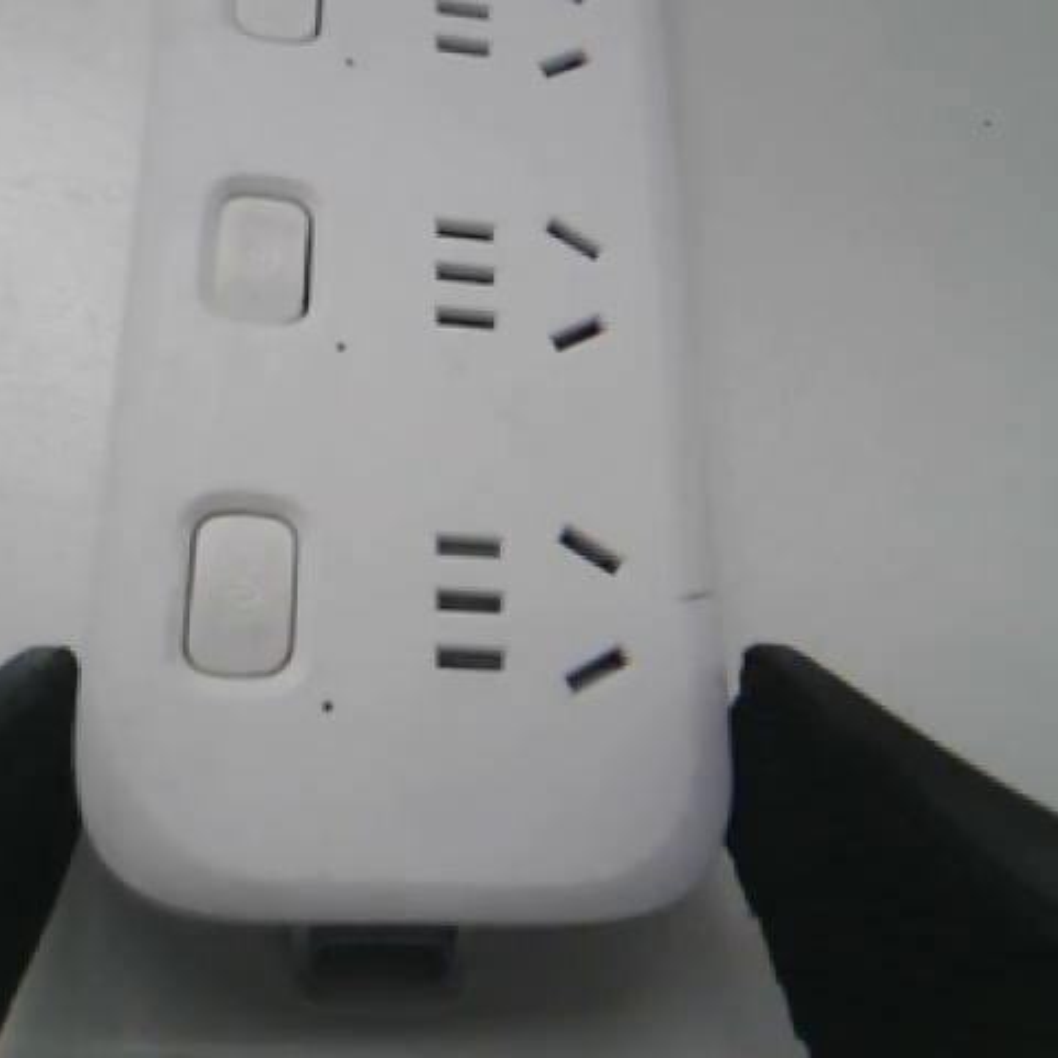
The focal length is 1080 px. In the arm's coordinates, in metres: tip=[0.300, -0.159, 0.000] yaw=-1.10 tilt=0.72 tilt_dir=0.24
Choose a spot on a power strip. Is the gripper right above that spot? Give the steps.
Power strip: pixel (406, 441)
Spot straight below the gripper: (417, 768)
Error right in the image ~ -0.003 m
Error up in the image ~ 0.036 m
Image right, in the arm's axes = (cos(yaw), sin(yaw)) = (cos(-1.10), sin(-1.10)) = (0.454, -0.891)
Image up, in the arm's axes = (-sin(yaw), cos(yaw)) = (0.891, 0.454)
Move = error right * image right + error up * image up = -0.003 * (0.454, -0.891) + 0.036 * (0.891, 0.454) = (0.031, 0.019) m
New position = tip + move = (0.300, -0.159) + (0.031, 0.019) = (0.331, -0.140) m
Distance to move = sqrt(0.031**2 + 0.019**2) = 0.036 m
Lined up (within 0.02 m)? 0.036 >= 0.02, so no
